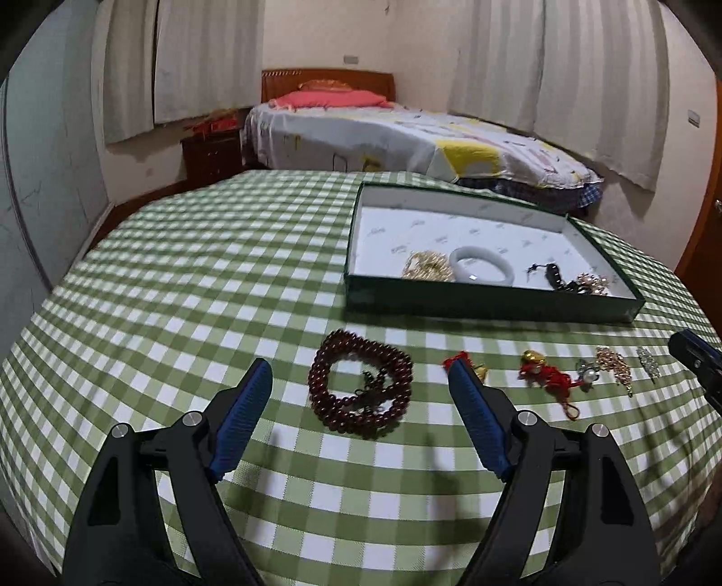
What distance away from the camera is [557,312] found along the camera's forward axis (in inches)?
7.89

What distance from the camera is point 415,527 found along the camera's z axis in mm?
97

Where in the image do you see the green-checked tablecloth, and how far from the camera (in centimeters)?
[203, 271], 24.3 centimeters

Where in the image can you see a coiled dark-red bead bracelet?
(360, 390)

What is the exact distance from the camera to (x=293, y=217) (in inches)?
13.26

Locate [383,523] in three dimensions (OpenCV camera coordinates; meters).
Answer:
(0.010, 0.112, 0.099)

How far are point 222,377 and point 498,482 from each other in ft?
0.584

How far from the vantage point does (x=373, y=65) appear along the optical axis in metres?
2.149

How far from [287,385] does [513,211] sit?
373 mm

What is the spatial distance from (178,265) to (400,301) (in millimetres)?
235

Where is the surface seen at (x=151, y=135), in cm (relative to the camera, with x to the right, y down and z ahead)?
(-169.1, -125.0, 148.8)

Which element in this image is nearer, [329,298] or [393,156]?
[329,298]

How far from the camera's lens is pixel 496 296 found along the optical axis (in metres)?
0.192

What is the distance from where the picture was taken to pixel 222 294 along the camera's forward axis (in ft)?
0.722

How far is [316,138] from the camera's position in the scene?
941 mm

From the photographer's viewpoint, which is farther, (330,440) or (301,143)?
(301,143)

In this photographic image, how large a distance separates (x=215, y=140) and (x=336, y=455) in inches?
84.99

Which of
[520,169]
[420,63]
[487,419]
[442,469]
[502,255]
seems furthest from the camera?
[420,63]

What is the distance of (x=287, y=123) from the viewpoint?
1.195m
